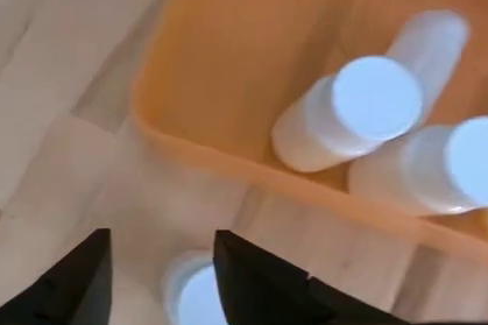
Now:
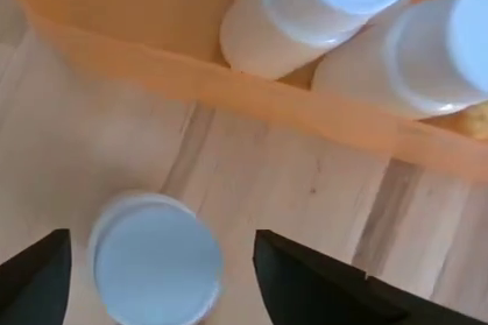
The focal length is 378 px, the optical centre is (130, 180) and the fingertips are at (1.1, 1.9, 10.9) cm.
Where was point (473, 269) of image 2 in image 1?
out of view
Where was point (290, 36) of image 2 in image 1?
[323, 143]
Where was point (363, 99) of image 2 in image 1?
[386, 195]
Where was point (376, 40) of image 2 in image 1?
[394, 152]
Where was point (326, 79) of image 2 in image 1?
[357, 174]
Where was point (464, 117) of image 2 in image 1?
[484, 214]
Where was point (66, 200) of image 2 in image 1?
[143, 253]
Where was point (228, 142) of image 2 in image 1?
[276, 217]
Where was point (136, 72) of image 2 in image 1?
[204, 161]
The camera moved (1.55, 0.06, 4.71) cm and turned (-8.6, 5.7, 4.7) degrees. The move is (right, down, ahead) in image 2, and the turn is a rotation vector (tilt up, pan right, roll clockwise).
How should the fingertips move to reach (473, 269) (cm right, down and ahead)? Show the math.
Same point in image 1: out of view, so can't triangulate
Depth by eye ≈ 17.9 cm
Right of the camera ≈ 16.4 cm
Down from the camera ≈ 4.3 cm
From the fingertips = (right, down, depth) - fingertips = (16.4, 4.3, 17.9) - (1.1, 1.9, 10.9) = (15.3, 2.4, 7.0) cm
Between the fingers? no
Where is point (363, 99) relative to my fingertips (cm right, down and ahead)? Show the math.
Same point in image 1: (386, 195)
Lens distortion: small
Corrected for the turn = (386, 195) rotated by (8.6, -5.7, -4.7) degrees = (335, 120)
Parallax in x = 335 - 363 = -28 px
Pixels from centre = 335 - 130 = 205 px
Depth = (focal length × move right - pixels from centre × move ahead) / parallax = (378 × 1.55 - 205 × 4.71) / (-28) = (585.9 - 965.55) / (-28) = -379.65 / (-28) = 13.6 cm
Right of the camera = (x - centre x) × depth / focal length = (363 - 130) × 13.6 / 378 = 8.4 cm
Down from the camera = (y - centre y) × depth / focal length = (99 - 180) × 13.6 / 378 = -2.9 cm
From the fingertips = (right, down, depth) - fingertips = (8.4, -2.9, 13.6) - (1.1, 1.9, 10.9) = (7.3, -4.8, 2.7) cm
Between the fingers? no
